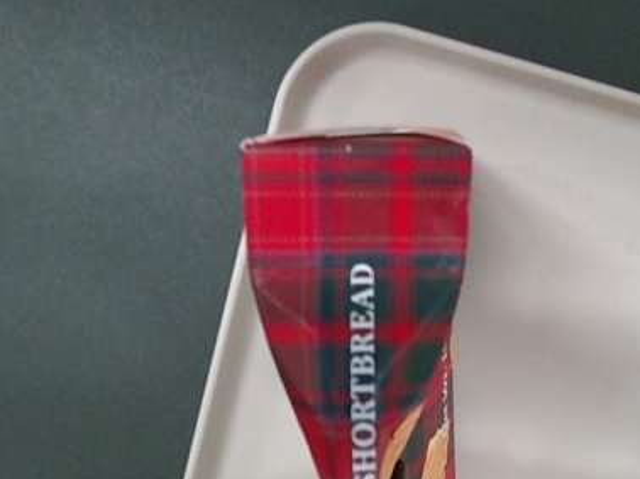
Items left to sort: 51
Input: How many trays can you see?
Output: There is one tray.
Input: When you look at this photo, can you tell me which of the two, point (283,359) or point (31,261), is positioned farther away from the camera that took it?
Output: point (31,261)
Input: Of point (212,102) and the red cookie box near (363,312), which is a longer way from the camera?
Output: point (212,102)
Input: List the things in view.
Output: A tartan shortbread box, a white tray and a dark surface are in view.
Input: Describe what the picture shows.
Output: A red tartan box of shortbread rests on a pale tray, which sits on a dark grey-green surface.
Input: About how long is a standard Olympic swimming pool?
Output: An Olympic swimming pool is 50 metres long.
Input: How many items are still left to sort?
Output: 51 items
